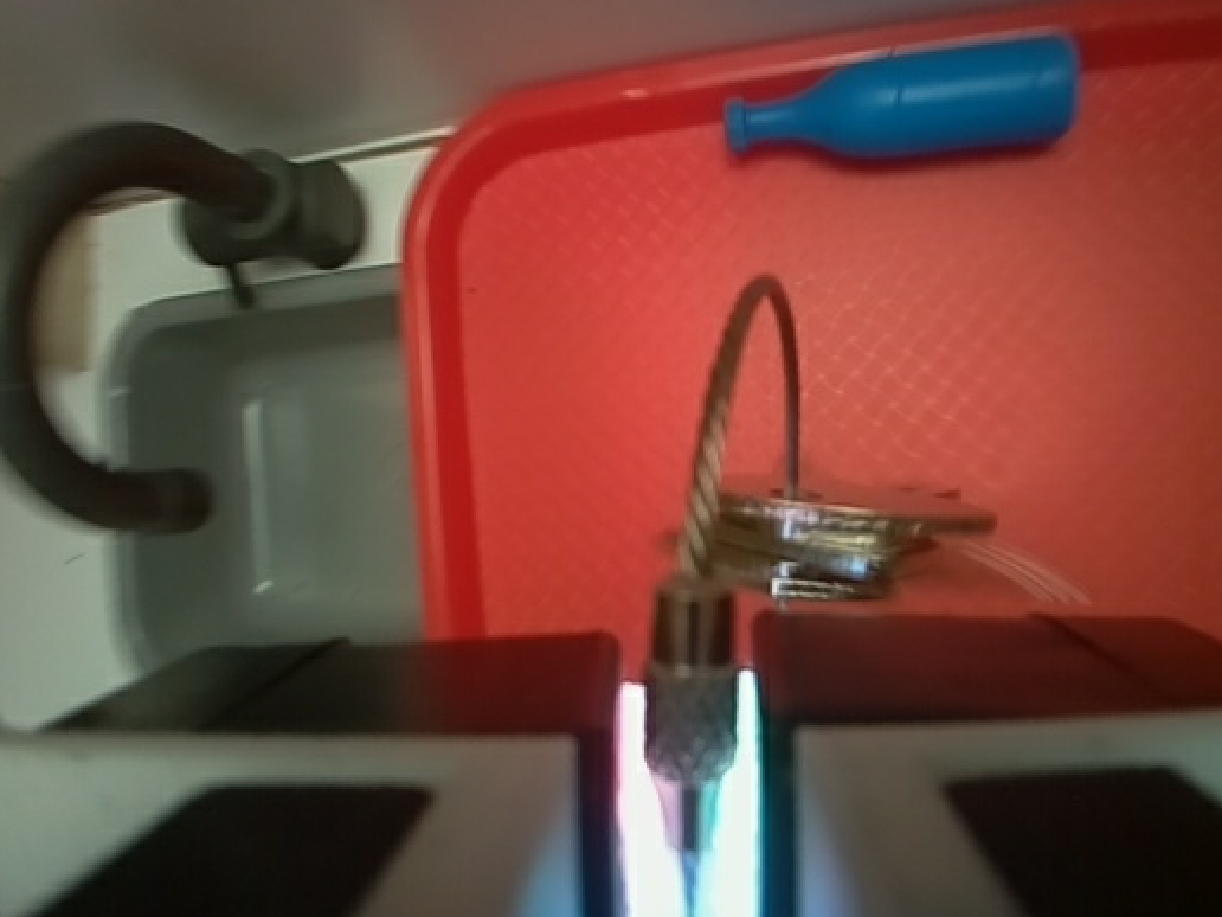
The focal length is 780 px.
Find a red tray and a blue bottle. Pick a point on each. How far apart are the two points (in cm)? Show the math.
Red tray: at (1154, 332), depth ~ 25.2 cm
Blue bottle: at (991, 95), depth ~ 24.7 cm
Gap across the image ~ 9.5 cm
Depth gap = 25.2 - 24.7 = 0.5 cm
Total distance = sqrt(gap across the image**2 + depth gap**2) = sqrt(9.5**2 + 0.5**2) = 9.5 cm
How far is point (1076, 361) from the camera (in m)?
0.257
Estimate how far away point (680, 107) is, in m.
0.286
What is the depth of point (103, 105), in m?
0.297
